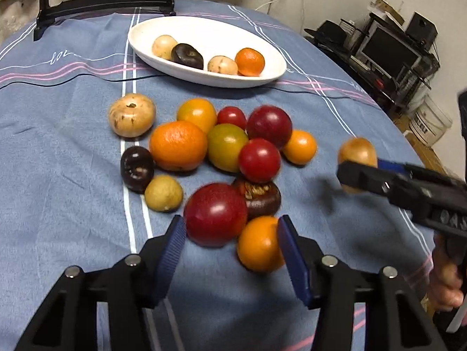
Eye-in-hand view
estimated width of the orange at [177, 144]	4.4 centimeters
